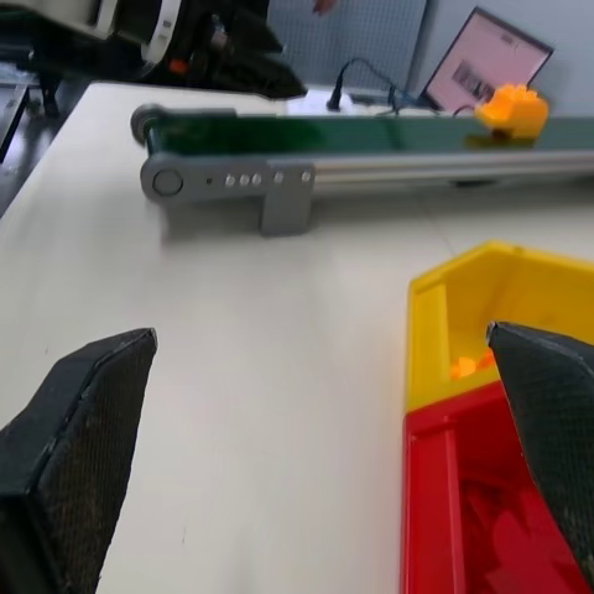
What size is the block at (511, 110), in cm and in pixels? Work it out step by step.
Actual size: about 6.6 cm
Edge pixels: (493, 90), (536, 139)
Size in the image = sqrt((536 - 493)^2 + (139 - 90)^2) = 65 px
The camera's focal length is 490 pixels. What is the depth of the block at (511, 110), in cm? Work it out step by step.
Depth = focal length * actual size / size in the image = 490 * 6.6 / 65 = 49.8 cm
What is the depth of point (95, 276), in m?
0.361
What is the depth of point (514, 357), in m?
0.094
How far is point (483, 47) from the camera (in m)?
1.109
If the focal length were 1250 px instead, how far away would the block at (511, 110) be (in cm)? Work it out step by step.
Depth = focal length * actual size / size in the image = 1250 * 6.6 / 65 = 126.9 cm
